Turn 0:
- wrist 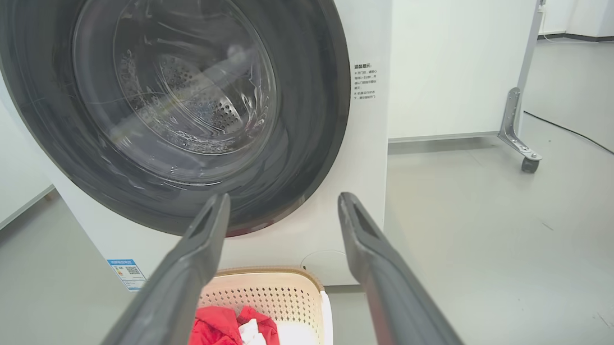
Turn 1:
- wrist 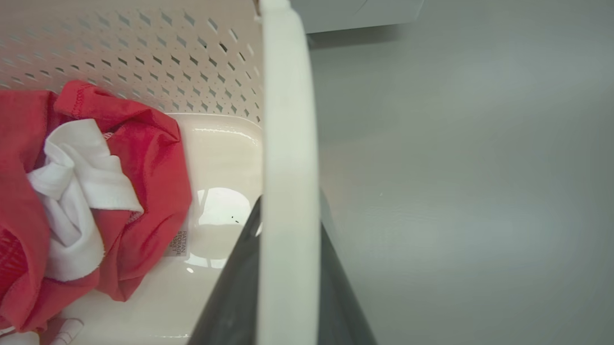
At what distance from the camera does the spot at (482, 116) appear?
The spot at (482, 116) sits about 23.3 centimeters away.
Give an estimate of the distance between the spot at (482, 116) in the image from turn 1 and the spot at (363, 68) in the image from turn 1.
About 10.5 centimeters apart.
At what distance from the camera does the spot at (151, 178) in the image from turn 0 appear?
46.7 centimeters from the camera.
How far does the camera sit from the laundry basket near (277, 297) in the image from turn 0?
The laundry basket near (277, 297) in the image from turn 0 sits about 53.9 centimeters away.
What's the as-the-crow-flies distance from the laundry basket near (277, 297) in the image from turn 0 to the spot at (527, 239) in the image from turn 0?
Just about 63.1 centimeters.
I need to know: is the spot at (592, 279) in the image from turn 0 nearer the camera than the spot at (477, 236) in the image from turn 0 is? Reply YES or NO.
YES
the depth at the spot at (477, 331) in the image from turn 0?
49.6 centimeters, roughly.
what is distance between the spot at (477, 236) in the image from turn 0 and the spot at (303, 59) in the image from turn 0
approx 64.7 centimeters
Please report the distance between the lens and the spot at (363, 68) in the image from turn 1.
I'd say 25.0 centimeters.
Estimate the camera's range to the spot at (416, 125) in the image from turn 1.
23.3 centimeters.
